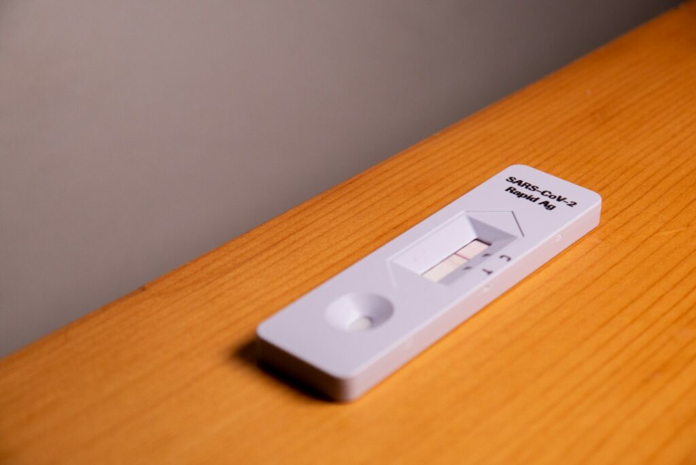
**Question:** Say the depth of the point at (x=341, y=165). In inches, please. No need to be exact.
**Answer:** 11

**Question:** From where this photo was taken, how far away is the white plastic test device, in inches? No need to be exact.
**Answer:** 8

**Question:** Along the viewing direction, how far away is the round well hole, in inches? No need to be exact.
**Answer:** 8

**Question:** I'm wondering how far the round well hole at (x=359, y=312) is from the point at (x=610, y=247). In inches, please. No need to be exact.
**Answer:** 2

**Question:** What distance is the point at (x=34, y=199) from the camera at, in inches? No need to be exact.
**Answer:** 8

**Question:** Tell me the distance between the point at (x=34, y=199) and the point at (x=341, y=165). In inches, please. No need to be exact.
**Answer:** 3

